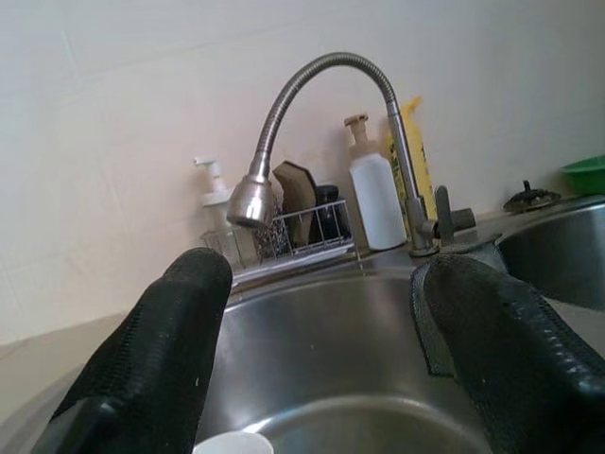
Distance (pixel [495, 131], pixel [261, 193]) (centimetres) ... 43
depth of pixel [495, 131] (centimetres) ... 58
sensor-to-pixel [489, 309] distance (centimetres) ... 7
distant one of pixel [159, 322], pixel [230, 153] ... pixel [230, 153]
